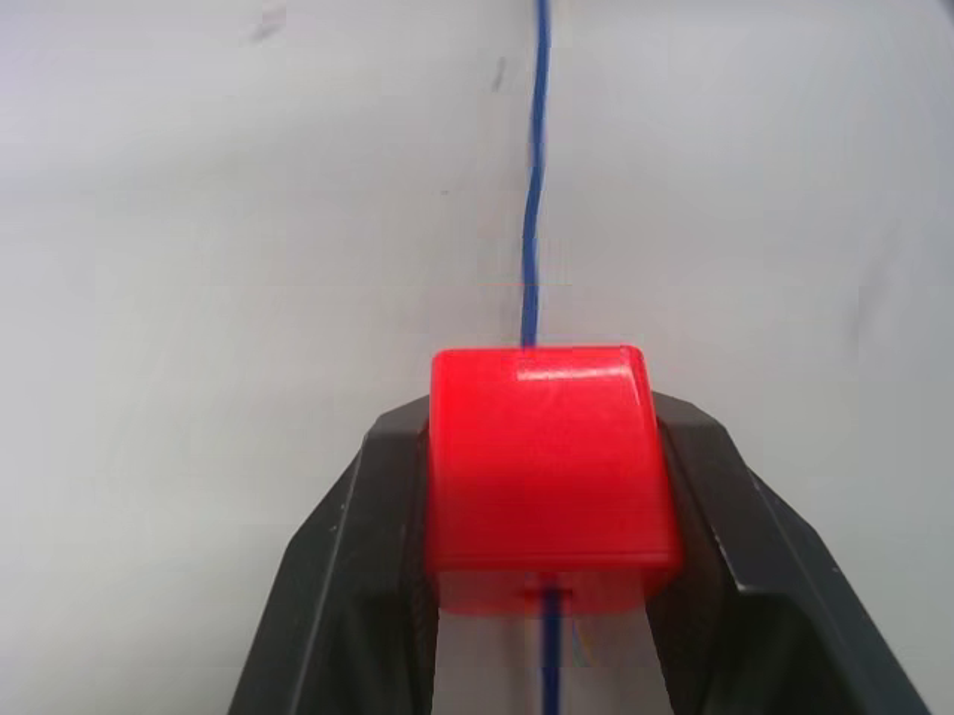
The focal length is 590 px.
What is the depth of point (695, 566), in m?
0.063
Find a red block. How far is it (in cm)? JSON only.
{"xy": [547, 484], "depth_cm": 6.9}
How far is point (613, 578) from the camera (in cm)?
6.9
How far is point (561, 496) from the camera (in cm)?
6.9
